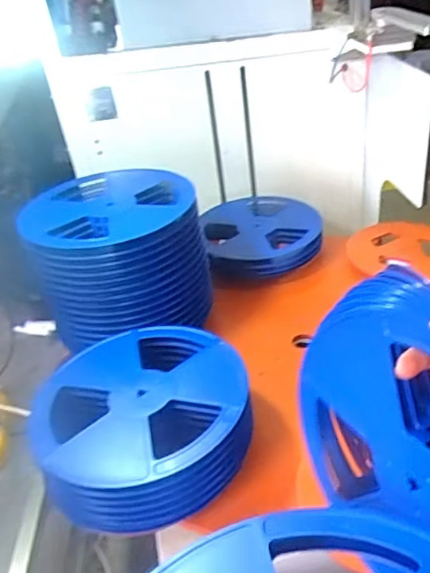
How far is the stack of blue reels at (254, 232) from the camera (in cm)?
136.7
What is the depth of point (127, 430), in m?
0.805
